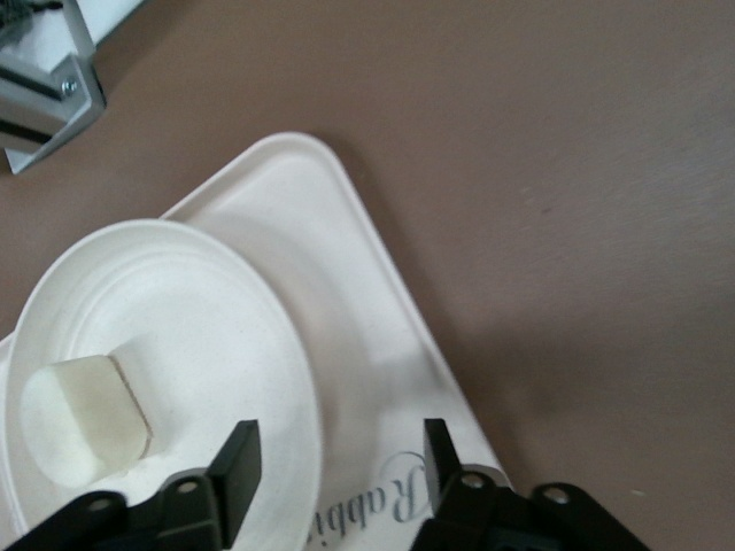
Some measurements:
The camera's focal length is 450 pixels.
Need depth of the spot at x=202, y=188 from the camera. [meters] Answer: About 0.238 m
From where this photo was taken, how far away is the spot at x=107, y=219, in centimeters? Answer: About 28.0 cm
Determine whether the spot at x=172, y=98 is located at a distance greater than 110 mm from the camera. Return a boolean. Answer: True
